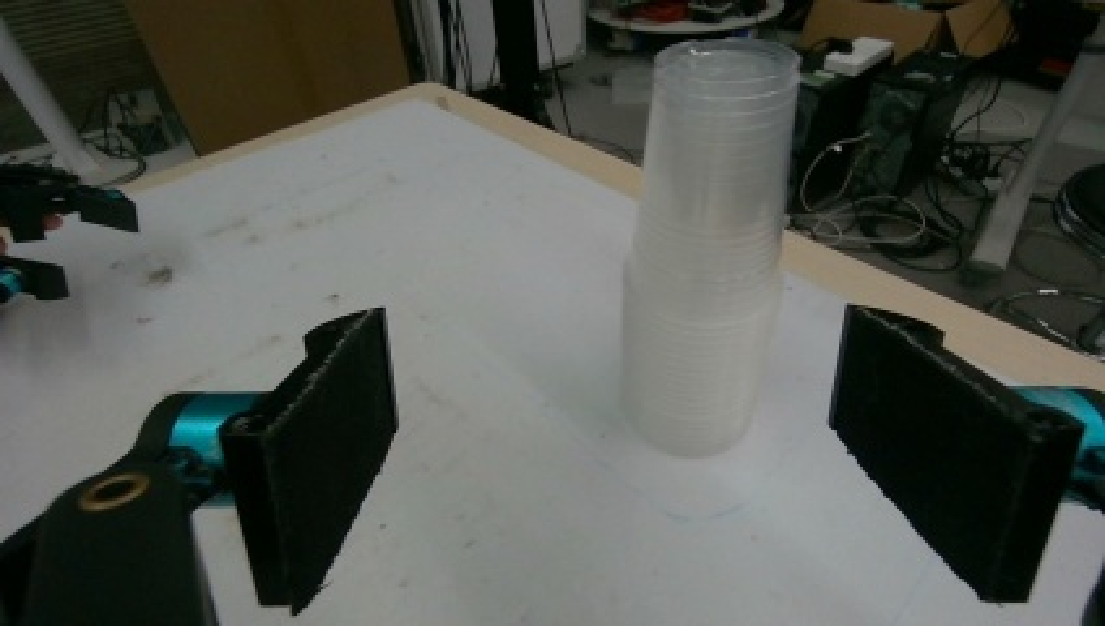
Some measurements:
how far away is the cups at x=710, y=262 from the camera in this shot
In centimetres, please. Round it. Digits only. 22
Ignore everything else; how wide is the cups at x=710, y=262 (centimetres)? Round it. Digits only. 6
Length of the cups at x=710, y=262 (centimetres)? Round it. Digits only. 19
